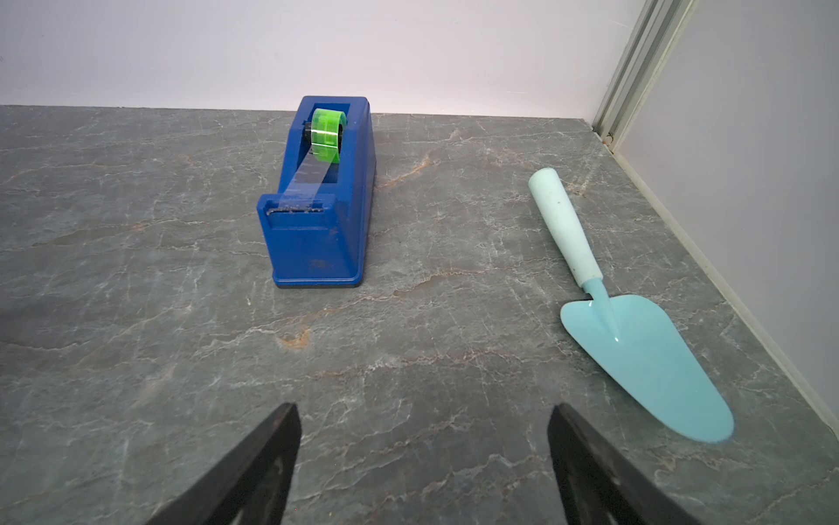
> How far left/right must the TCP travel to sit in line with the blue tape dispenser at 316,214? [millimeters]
Best guess: 62 mm left.
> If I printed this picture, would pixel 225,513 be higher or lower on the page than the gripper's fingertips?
Pixel 225,513 is lower in the picture.
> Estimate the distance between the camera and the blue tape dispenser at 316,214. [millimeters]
Maybe 171 mm.
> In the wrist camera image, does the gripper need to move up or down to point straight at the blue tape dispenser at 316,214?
Head up to aim at the blue tape dispenser at 316,214.
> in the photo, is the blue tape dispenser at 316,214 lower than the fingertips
No.
